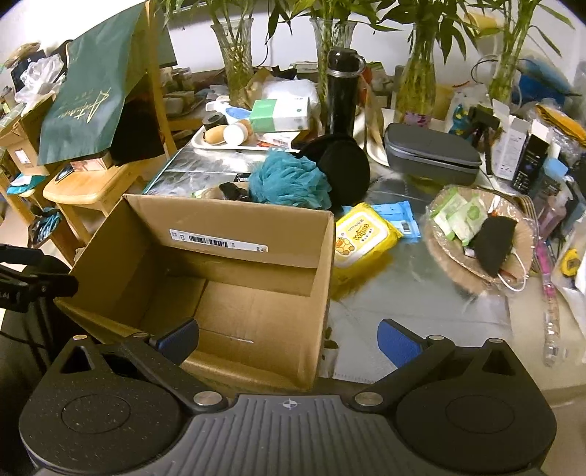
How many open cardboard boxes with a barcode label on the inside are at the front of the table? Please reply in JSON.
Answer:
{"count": 1}
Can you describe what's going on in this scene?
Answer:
An open, empty cardboard box sits at the front of a cluttered table, just beyond the dark gripper. Around it are a yellow packet, a bunched-up teal item, a round tray of small things and a dark case, with green stems in glass vases along the back. A wooden chair with a dark green bag over it stands on the left.
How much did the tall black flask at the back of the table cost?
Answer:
I can't tell what the flask cost from this photo.
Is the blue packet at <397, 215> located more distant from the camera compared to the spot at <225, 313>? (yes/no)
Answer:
yes
